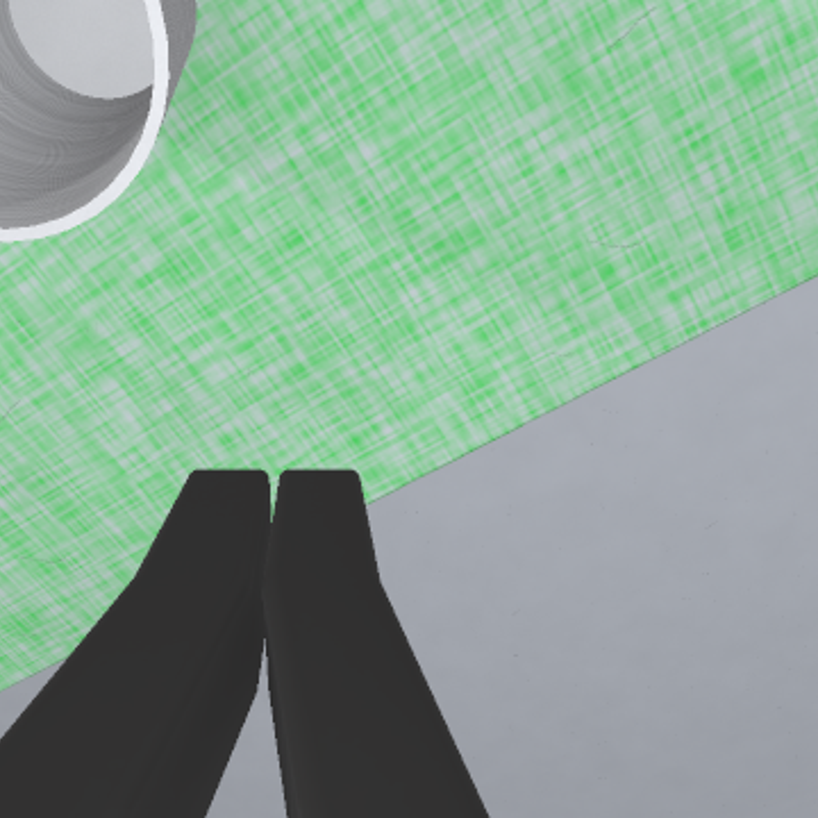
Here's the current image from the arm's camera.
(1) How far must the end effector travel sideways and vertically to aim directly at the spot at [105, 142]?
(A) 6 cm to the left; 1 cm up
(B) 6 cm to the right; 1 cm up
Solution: (A) 6 cm to the left; 1 cm up
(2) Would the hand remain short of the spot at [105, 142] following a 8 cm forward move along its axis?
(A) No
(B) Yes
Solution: (B) Yes
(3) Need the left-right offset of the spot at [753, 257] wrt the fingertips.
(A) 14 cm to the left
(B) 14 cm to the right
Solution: (B) 14 cm to the right
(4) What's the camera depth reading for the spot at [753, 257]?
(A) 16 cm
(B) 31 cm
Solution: (B) 31 cm
